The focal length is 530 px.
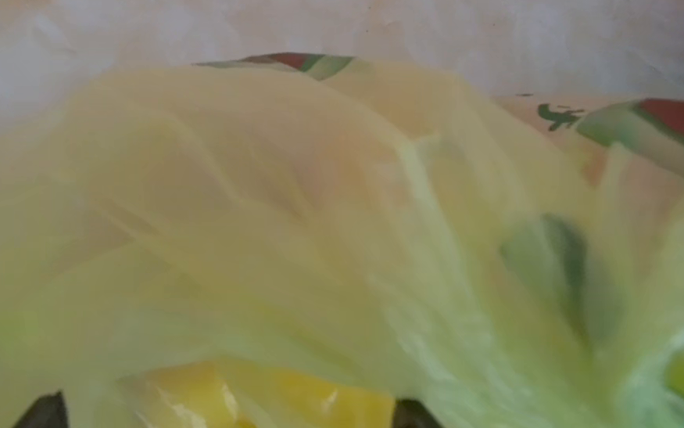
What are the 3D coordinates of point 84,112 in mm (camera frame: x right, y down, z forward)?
(-93, -34, 174)

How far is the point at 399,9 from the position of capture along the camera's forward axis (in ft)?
0.790

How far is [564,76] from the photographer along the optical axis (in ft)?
0.918

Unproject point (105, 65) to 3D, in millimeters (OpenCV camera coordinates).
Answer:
(-89, -52, 181)

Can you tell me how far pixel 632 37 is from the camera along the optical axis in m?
0.302

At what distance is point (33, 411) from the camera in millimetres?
81

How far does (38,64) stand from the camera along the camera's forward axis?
0.171 metres

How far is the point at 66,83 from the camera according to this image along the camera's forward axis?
0.175 meters

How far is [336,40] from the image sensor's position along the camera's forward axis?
0.226 meters

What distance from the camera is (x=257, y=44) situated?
209 mm

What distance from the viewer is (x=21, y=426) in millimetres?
78
